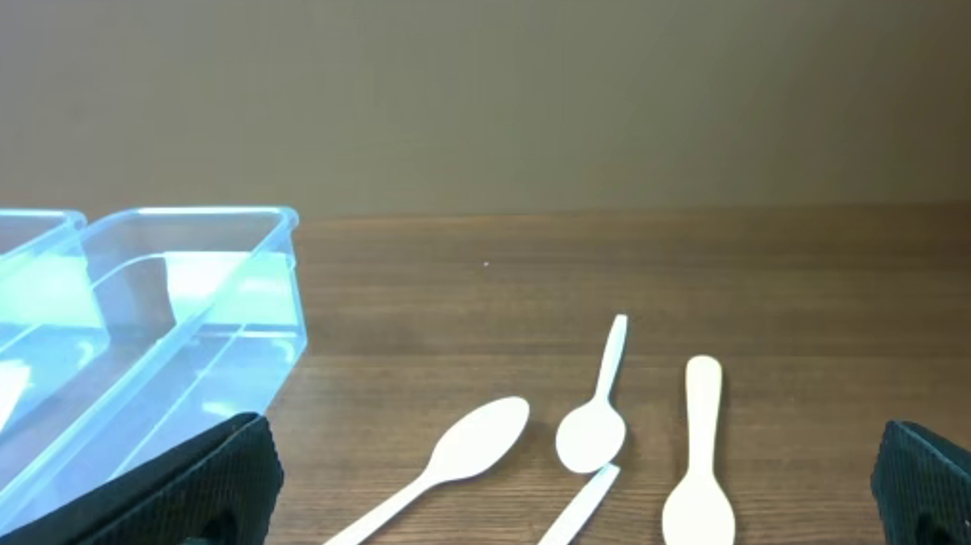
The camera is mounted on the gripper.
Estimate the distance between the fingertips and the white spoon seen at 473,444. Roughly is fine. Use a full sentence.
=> Distance from the claw tips to the white spoon seen at 473,444 is estimated at 270 millimeters.
